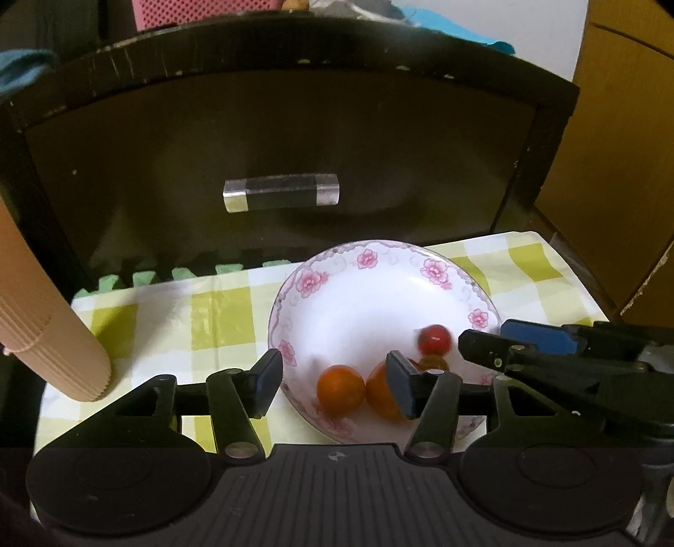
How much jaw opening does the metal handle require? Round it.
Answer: 0.03 m
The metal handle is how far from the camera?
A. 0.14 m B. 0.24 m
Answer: B. 0.24 m
